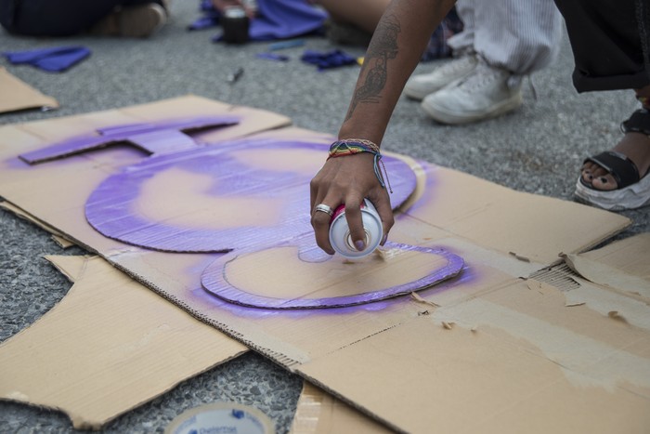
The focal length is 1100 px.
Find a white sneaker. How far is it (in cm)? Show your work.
Pixel: (474, 97)
Endpoints: (424, 111), (521, 84)
Size in pixels = √((521 − 424)² + (111 − 84)²) = 101 px
Real size ≈ 19.4 cm
Depth = focal length × real size / size in pixels = 1100 × 19.4 / 101 = 211.3 cm
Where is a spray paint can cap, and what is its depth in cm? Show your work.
Pixel: (345, 237)
Endpoints: (331, 246), (379, 217)
Size in pixels = √((379 − 331)² + (246 − 217)²) = 56 px
Real size ≈ 7.1 cm
Depth = focal length × real size / size in pixels = 1100 × 7.1 / 56 = 139.5 cm
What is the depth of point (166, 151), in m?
1.906
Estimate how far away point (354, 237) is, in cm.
140.5
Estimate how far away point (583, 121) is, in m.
2.140
